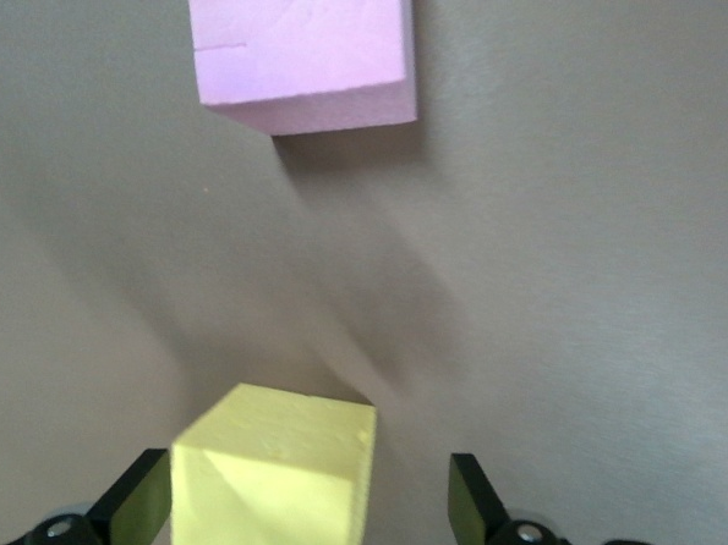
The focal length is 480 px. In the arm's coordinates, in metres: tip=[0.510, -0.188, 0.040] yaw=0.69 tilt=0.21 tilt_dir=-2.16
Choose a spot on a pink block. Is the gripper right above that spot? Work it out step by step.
Pink block: at (283, 66)
Where the gripper would land: (310, 477)
Offset right in the image ≈ 0.000 m
Offset up in the image ≈ 0.130 m
Image right, in the arm's axes = (cos(yaw), sin(yaw)) = (cos(0.69), sin(0.69)) = (0.771, 0.637)
Image up, in the arm's axes = (-sin(yaw), cos(yaw)) = (-0.637, 0.771)
Move = offset right × image right + offset up × image up = 0.000 × (0.771, 0.637) + 0.130 × (-0.637, 0.771) = (-0.083, 0.100) m
Goal = tip + move = (0.510, -0.188) + (-0.083, 0.100) = (0.427, -0.088) m
Length of the move = √((-0.083)² + 0.100²) = 0.130 m
Lined up (within 0.02 m)? 0.130 ≥ 0.02, so no
